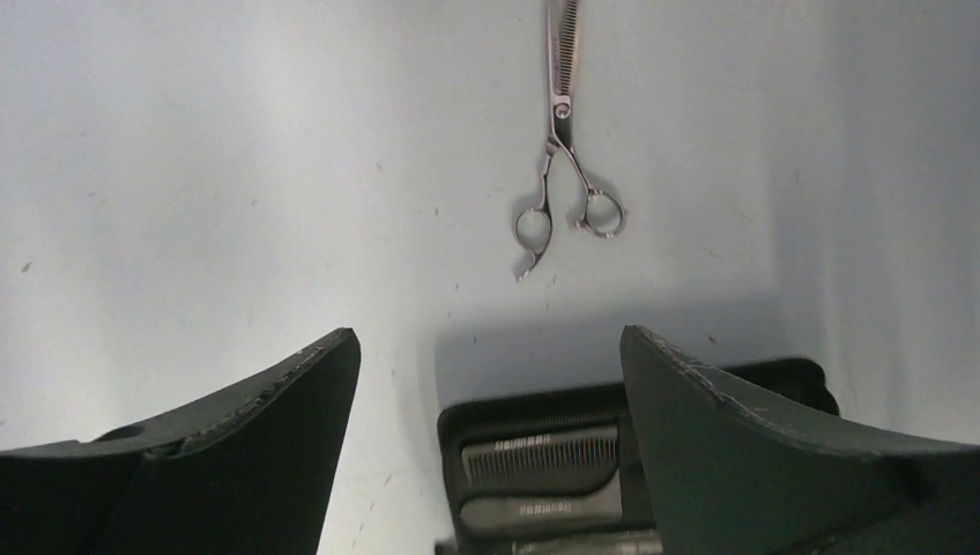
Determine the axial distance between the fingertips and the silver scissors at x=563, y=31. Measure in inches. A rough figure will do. approx. 8 inches
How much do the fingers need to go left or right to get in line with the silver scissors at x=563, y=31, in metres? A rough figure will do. right: 0.04 metres
